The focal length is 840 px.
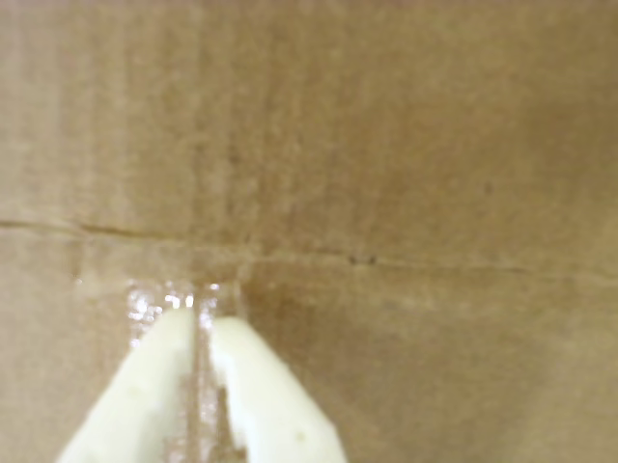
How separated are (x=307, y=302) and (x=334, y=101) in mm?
23

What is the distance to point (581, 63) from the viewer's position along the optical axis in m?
0.086

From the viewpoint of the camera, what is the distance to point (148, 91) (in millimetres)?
85

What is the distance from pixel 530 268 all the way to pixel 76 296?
0.051m

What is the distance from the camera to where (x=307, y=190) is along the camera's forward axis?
0.292 feet

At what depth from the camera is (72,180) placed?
8.8cm

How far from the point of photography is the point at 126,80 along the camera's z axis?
0.084 m

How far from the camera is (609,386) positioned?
0.326 ft

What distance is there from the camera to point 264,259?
0.091 metres

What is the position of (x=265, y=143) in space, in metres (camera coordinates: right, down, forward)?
(-0.005, -0.009, 0.087)

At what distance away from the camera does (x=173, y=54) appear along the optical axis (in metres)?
0.083

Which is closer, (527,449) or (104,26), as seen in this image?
(104,26)

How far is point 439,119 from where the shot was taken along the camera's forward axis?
8.7 cm

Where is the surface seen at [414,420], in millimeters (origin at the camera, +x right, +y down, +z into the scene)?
(13, 24, 100)

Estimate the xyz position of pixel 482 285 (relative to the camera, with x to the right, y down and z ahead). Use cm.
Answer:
(2.0, 0.7, 9.4)
